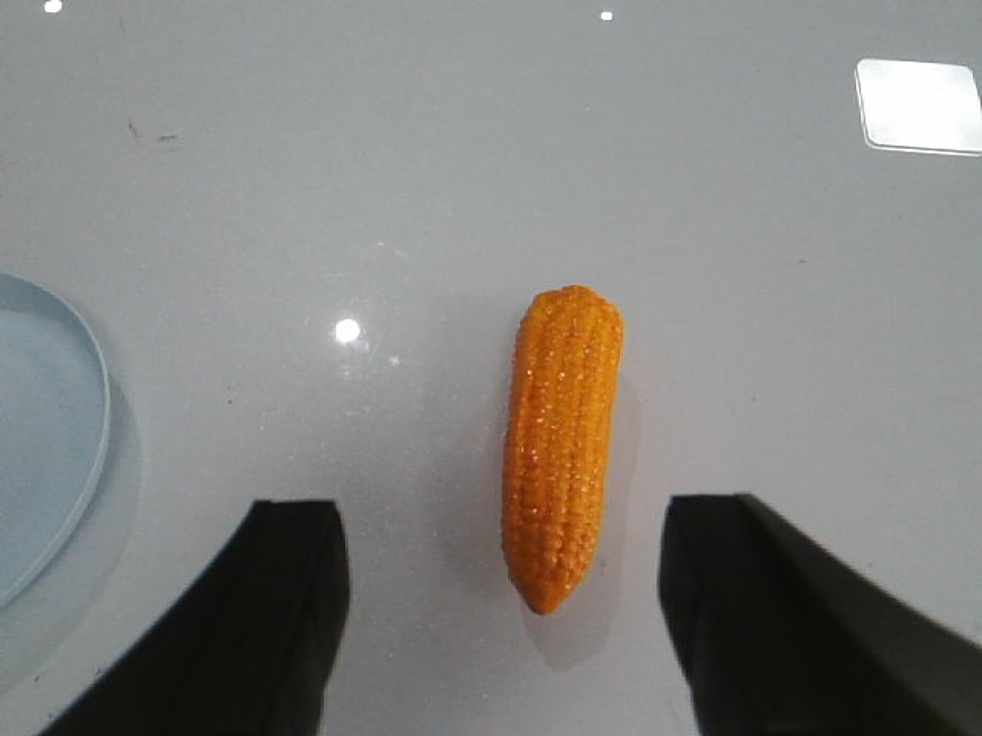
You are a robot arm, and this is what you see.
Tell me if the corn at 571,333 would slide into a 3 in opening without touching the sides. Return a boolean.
true
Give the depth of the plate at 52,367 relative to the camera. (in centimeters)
approximately 35.8 cm
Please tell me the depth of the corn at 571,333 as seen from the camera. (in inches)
approximately 12.3 in
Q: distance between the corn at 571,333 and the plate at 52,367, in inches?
approximately 9.6 in
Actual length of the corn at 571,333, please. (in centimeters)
approximately 13.4 cm
